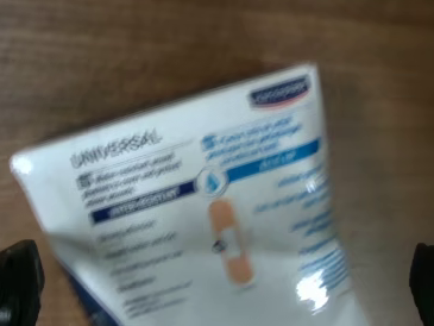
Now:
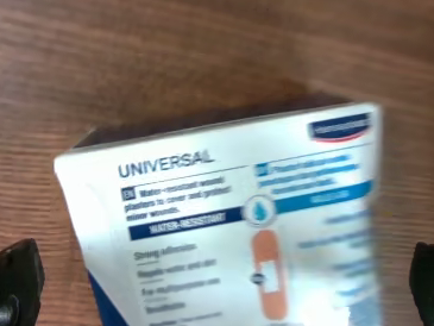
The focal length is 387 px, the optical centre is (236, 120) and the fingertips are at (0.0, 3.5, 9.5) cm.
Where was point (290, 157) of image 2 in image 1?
[234, 127]
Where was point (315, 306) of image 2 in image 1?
[280, 266]
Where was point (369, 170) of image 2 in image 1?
[313, 130]
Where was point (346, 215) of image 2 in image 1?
[296, 176]
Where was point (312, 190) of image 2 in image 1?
[259, 156]
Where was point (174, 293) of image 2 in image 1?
[141, 270]
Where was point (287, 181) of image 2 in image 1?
[234, 150]
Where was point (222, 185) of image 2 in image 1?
[172, 161]
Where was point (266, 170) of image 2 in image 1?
[213, 142]
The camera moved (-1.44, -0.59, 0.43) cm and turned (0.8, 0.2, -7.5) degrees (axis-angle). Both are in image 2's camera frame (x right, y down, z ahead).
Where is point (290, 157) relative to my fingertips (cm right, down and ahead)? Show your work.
Same point in image 1: (234, 127)
Lens distortion: small
With the camera's turn undone = (234, 127) rotated by (-0.8, -0.2, 7.5) degrees = (231, 132)
Shift in x = 231 - 290 = -59 px
Pixels from centre = 231 - 236 = -5 px
Depth = (focal length * move right - pixels from centre * move ahead) / shift = (387 * (-1.44) - (-5) * 0.43) / (-59) = (-557.28 - (-2.15)) / (-59) = -555.13 / (-59) = 9.4 cm
Right of the camera = (x - centre x) * depth / focal length = (290 - 236) * 9.4 / 387 = 1.3 cm
Down from the camera = (y - centre y) * depth / focal length = (157 - 120) * 9.4 / 387 = 0.9 cm
Offset = (right, down, depth) - fingertips = (1.3, 0.9, 9.4) - (0.0, 3.5, 9.5) = (1.3, -2.6, -0.1) cm
Between the fingers? no
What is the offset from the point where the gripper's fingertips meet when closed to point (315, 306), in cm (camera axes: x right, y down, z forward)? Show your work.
Same point in image 1: (280, 266)
Lens distortion: small
With the camera's turn undone = (280, 266) rotated by (-0.8, -0.2, 7.5) degrees = (259, 277)
Shift in x = 259 - 315 = -56 px
Pixels from centre = 259 - 236 = 23 px
Depth = (focal length * move right - pixels from centre * move ahead) / shift = (387 * (-1.44) - 23 * 0.43) / (-56) = (-557.28 - 9.89) / (-56) = -567.17 / (-56) = 10.1 cm
Right of the camera = (x - centre x) * depth / focal length = (315 - 236) * 10.1 / 387 = 2.1 cm
Down from the camera = (y - centre y) * depth / focal length = (306 - 120) * 10.1 / 387 = 4.9 cm
Offset = (right, down, depth) - fingertips = (2.1, 4.9, 10.1) - (0.0, 3.5, 9.5) = (2.1, 1.4, 0.6) cm
Between the fingers? maybe
